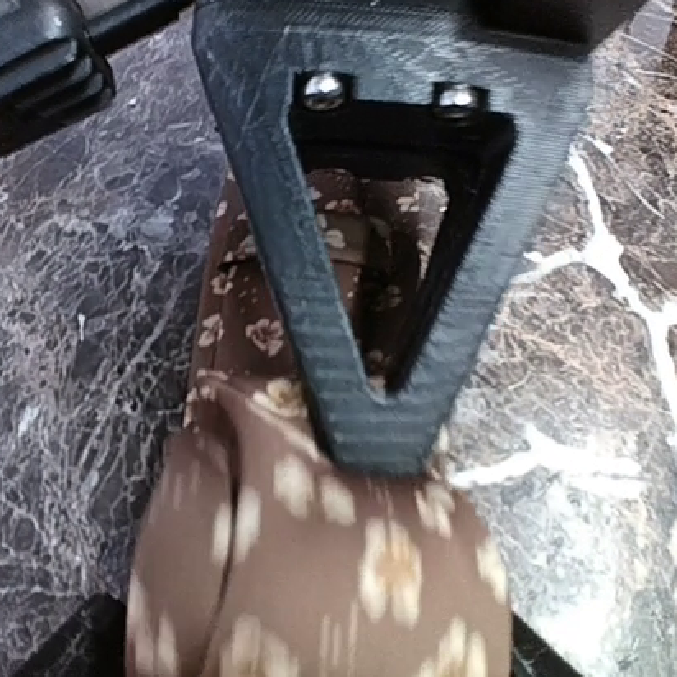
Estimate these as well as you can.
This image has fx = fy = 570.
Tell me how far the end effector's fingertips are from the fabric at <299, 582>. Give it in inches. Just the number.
1.3
